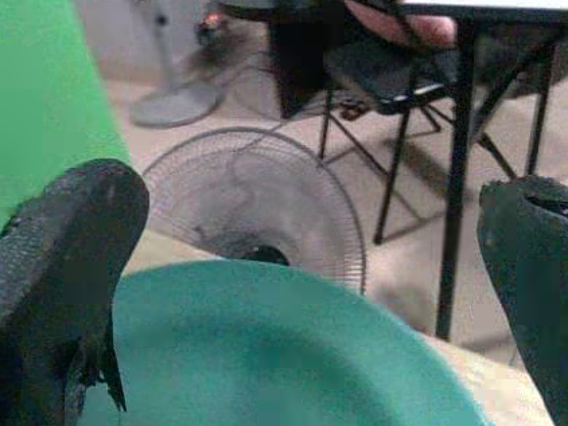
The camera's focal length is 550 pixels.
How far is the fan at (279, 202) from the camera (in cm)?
84.4
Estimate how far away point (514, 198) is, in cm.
9.0
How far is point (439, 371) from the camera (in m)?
0.179
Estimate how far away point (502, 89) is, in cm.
81.2
